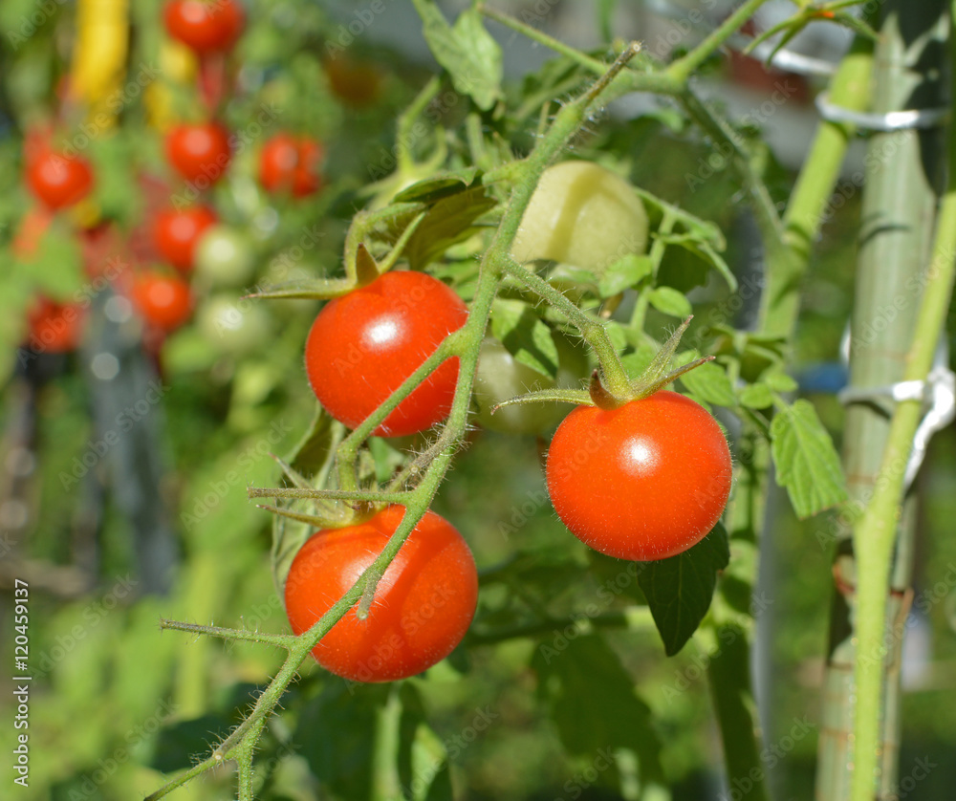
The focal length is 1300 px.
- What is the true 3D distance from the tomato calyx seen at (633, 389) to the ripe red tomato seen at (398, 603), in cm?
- 4.7 cm.
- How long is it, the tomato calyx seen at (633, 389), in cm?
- 3.2 cm.
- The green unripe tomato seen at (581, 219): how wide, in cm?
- 2.2 cm.
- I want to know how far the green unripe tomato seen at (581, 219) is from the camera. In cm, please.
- 22.2 cm.
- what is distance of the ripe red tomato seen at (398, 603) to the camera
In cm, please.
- 19.1 cm.
